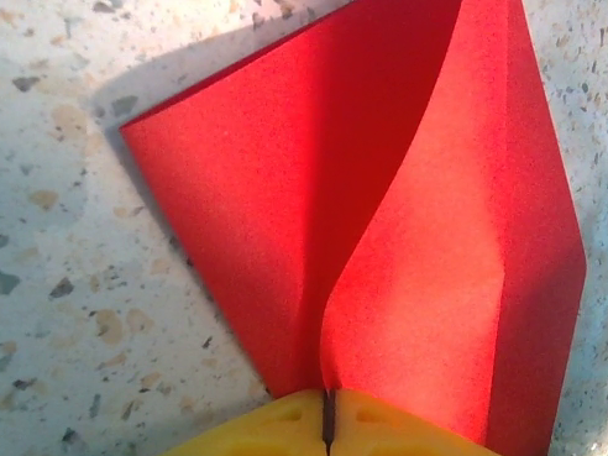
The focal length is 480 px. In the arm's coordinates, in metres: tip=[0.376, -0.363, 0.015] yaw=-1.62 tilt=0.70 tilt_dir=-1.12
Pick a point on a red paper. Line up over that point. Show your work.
Red paper: pixel (422, 228)
Where the gripper would land: (320, 409)
Offset right in the picture: about 0.022 m
Offset up in the picture: about 0.035 m
Picture right, in the arm's axes = (cos(yaw), sin(yaw)) = (cos(-1.62), sin(-1.62)) = (-0.049, -0.999)
Picture up, in the arm's axes = (-sin(yaw), cos(yaw)) = (0.999, -0.049)
Move = offset right * picture right + offset up * picture up = 0.022 * (-0.049, -0.999) + 0.035 * (0.999, -0.049) = (0.034, -0.024) m
New position = tip + move = (0.376, -0.363) + (0.034, -0.024) = (0.410, -0.387) m
Distance to move = sqrt(0.034^2 + (-0.024)^2) = 0.042 m
Lined up already (within 0.02 m)? 0.042 >= 0.02, so no
